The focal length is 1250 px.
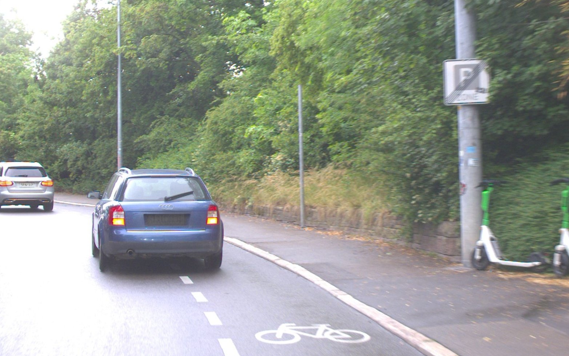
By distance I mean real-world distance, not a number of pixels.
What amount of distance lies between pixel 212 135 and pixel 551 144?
817 inches

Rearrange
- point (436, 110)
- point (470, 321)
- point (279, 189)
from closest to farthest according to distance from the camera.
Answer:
1. point (470, 321)
2. point (436, 110)
3. point (279, 189)

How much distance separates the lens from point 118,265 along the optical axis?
1684 cm

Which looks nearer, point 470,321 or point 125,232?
point 470,321

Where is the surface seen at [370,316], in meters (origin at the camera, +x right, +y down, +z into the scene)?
(0.86, 1.38, 12.53)

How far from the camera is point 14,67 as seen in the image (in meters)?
62.9

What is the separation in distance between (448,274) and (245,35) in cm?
2541

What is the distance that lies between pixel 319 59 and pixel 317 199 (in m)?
4.56

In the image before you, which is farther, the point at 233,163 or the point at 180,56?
the point at 180,56

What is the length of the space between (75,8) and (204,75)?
10951 mm

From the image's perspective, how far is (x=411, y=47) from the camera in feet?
57.2

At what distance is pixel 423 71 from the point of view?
1737 cm

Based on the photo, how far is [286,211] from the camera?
29342mm

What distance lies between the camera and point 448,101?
17.8 metres

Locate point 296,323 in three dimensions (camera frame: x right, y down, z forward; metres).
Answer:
(0.12, 1.38, 11.94)

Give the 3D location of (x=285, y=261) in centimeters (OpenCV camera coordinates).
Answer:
(1, 123, 1857)

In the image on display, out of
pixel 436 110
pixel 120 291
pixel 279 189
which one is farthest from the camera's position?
pixel 279 189

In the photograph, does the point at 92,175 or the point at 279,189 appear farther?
the point at 92,175

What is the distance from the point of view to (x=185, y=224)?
53.7 ft

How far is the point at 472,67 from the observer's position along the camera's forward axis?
16369 millimetres

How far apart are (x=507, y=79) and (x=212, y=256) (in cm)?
449

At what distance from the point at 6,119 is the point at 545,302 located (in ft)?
175

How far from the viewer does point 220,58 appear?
133 feet
